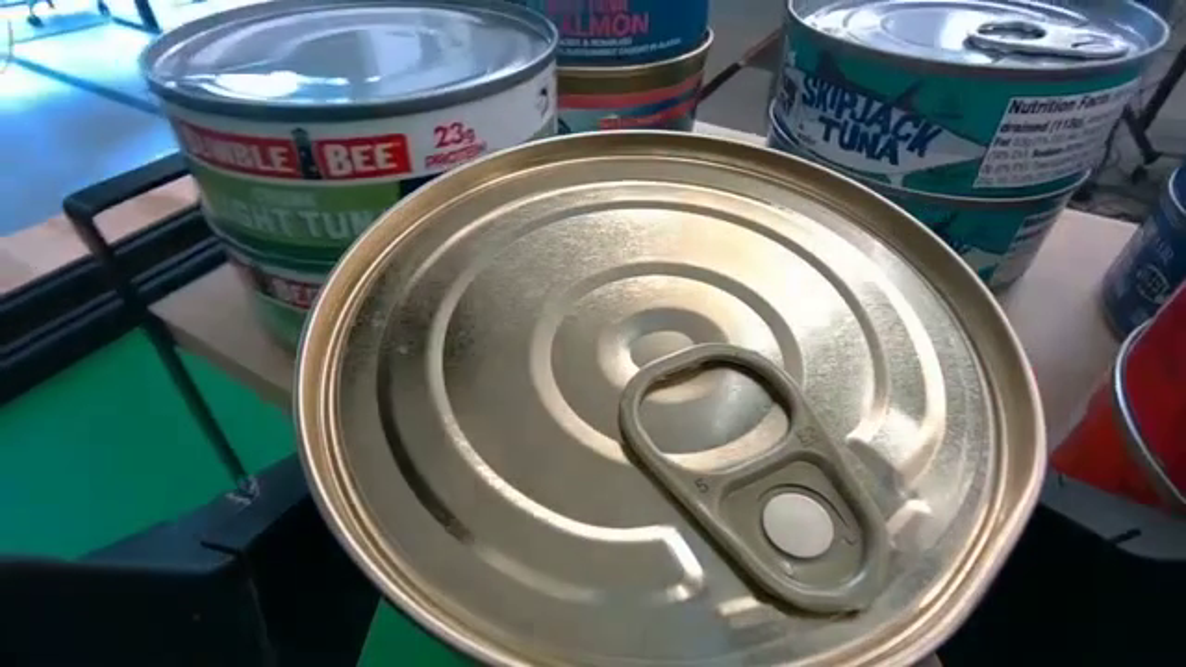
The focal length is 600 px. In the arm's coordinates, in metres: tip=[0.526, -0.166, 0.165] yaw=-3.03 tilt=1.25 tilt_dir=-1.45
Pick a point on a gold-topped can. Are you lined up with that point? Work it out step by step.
Gold-topped can: at (669, 401)
Spot straight below the gripper: (651, 437)
Gap right in the image ~ 0.000 m
Gap up in the image ~ -0.020 m (as if seen from straight overhead; perspective puts the point's pixel above the landing spot)
Image right, in the arm's axes = (cos(yaw), sin(yaw)) = (cos(-3.03), sin(-3.03)) = (-0.994, -0.111)
Image up, in the arm's axes = (-sin(yaw), cos(yaw)) = (0.111, -0.994)
Move = gap right * image right + gap up * image up = 0.000 * (-0.994, -0.111) + (-0.020) * (0.111, -0.994) = (-0.002, 0.020) m
Goal = tip + move = (0.526, -0.166) + (-0.002, 0.020) = (0.524, -0.146) m
Length of the move = sqrt((-0.002)**2 + 0.020**2) = 0.02010 m
Lined up (within 0.02 m)? 0.02010 >= 0.02, so no
